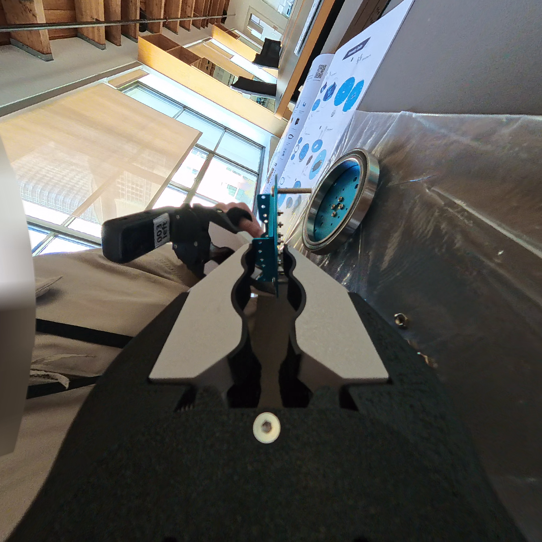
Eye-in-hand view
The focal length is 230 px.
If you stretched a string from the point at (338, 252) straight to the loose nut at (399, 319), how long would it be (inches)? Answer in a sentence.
Measured point to point, the point at (338, 252) and the loose nut at (399, 319) are 3.3 in apart.
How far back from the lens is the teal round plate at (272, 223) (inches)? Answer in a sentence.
The image puts the teal round plate at (272, 223) at a depth of 4.8 in.
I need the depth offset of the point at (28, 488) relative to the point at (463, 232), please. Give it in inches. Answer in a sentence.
Seen from the camera, the point at (28, 488) lies further off than the point at (463, 232) by about 3.4 in.
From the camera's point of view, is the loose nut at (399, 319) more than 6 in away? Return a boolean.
False
